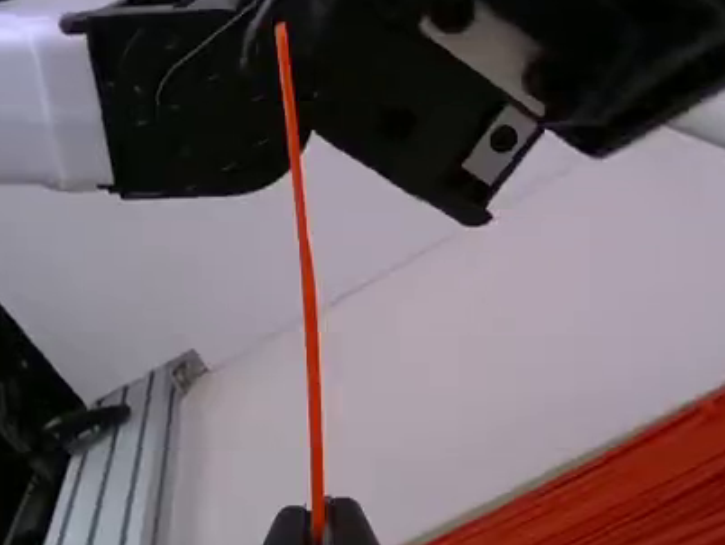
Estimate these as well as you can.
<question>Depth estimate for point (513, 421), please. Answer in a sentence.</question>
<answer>Point (513, 421) has a depth from the camera of 564mm.</answer>
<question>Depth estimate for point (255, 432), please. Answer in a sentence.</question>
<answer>Point (255, 432) has a depth from the camera of 717mm.</answer>
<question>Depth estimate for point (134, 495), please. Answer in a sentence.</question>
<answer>Point (134, 495) has a depth from the camera of 654mm.</answer>
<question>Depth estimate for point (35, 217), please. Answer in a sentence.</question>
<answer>Point (35, 217) has a depth from the camera of 764mm.</answer>
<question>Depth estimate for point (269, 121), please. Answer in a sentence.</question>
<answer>Point (269, 121) has a depth from the camera of 208mm.</answer>
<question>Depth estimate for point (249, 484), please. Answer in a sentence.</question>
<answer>Point (249, 484) has a depth from the camera of 650mm.</answer>
